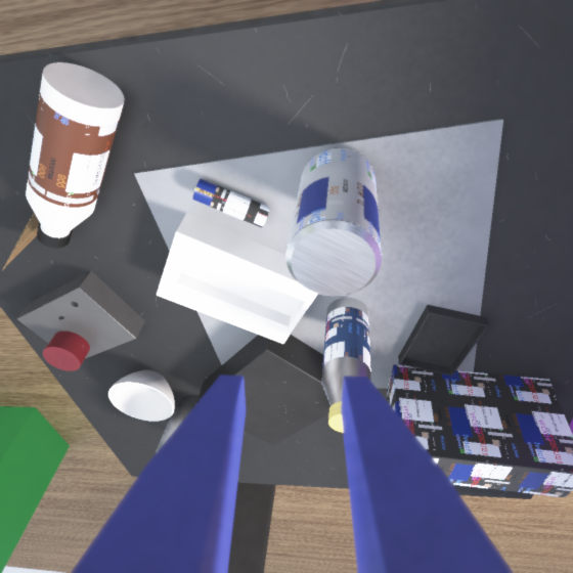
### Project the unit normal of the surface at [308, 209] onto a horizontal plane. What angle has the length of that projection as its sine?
90°

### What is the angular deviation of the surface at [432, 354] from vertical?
90°

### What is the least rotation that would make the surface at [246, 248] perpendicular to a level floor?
0°

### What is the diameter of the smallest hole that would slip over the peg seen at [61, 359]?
4.6 cm

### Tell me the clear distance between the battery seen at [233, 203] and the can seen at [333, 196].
3.4 cm

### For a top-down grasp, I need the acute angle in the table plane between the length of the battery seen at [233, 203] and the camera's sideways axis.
22°

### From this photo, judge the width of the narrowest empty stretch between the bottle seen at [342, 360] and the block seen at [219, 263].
3.1 cm

